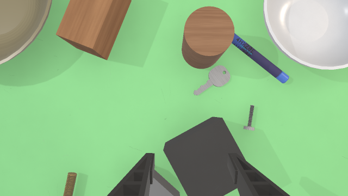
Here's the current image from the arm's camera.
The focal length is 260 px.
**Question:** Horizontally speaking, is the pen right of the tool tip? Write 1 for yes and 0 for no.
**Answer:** 1

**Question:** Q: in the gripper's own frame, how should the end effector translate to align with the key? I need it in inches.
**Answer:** 1.5 right, 0.4 up

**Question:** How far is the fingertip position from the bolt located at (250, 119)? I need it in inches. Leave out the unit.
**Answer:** 6.8

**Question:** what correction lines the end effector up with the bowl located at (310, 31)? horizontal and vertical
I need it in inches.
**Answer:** 5.9 right, 2.5 up

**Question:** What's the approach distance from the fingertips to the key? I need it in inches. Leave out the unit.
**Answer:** 6.7

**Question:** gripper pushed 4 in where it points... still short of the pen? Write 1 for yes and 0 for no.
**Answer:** 1

